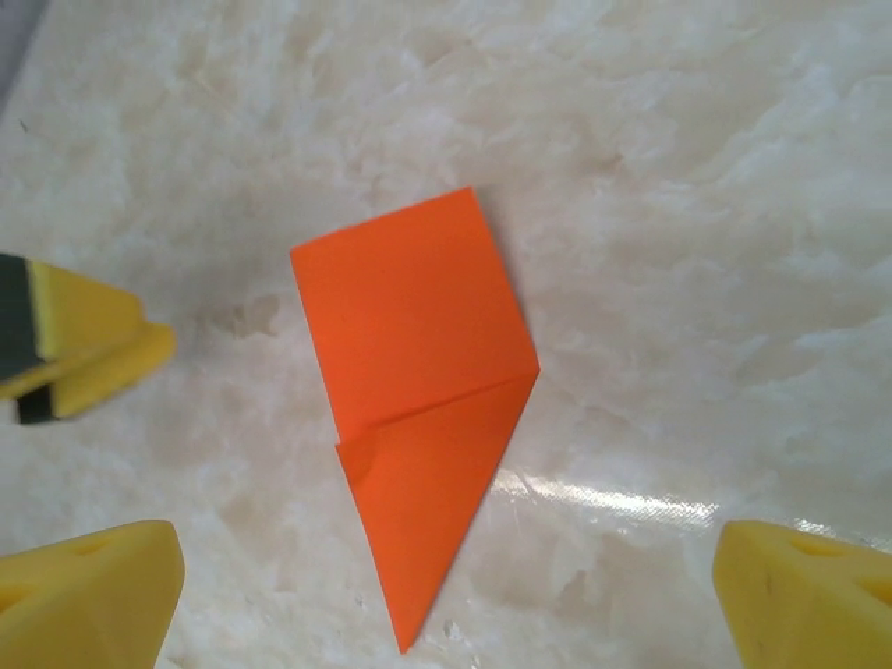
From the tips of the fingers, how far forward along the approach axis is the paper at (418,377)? Something like 5.6 inches.
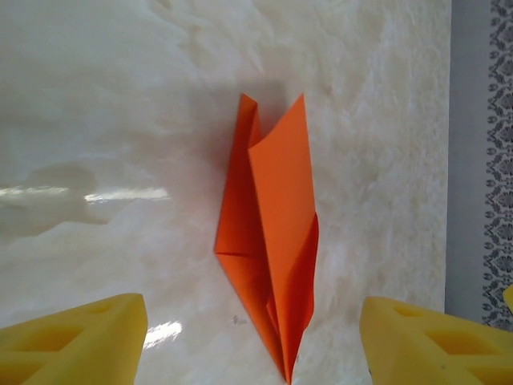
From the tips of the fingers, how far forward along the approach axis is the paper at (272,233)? Something like 2.9 inches.
